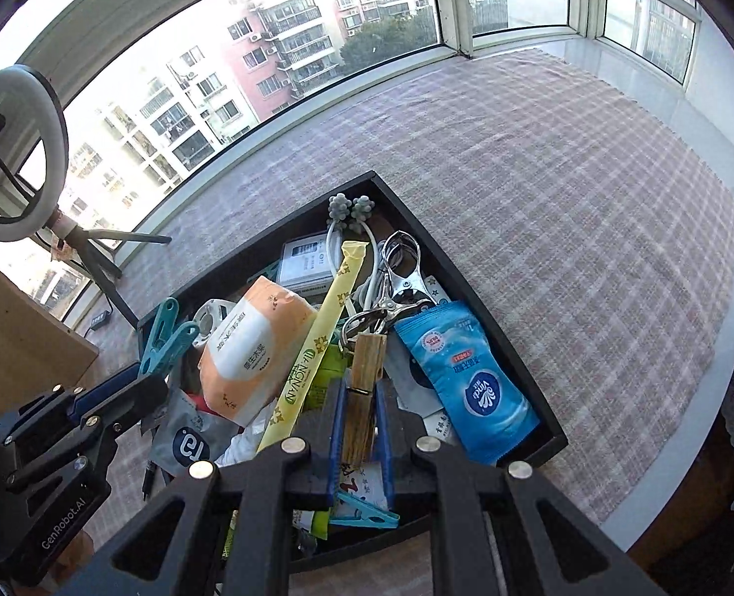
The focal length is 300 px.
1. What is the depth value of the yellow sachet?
0.207 m
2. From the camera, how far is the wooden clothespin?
0.119 m
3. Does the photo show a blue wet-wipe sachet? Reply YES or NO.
YES
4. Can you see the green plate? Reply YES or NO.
NO
